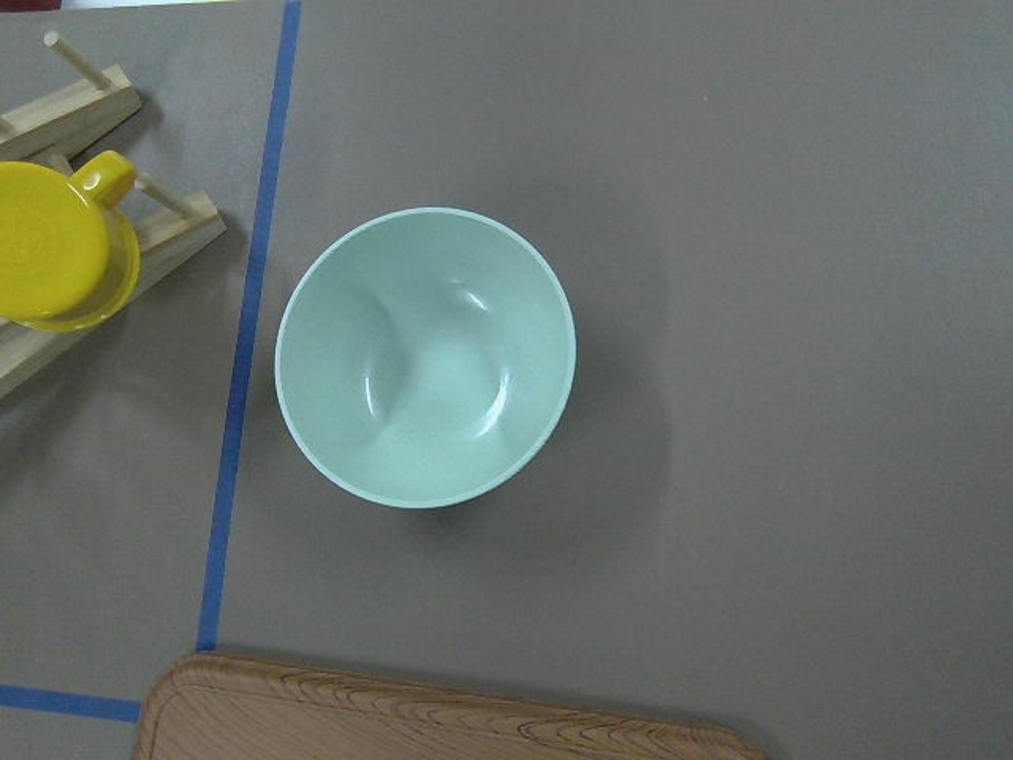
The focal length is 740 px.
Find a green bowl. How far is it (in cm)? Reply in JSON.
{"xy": [428, 347], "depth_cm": 37.2}
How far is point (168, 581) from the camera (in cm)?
37.4
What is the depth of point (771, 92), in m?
0.382
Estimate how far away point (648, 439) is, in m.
0.356
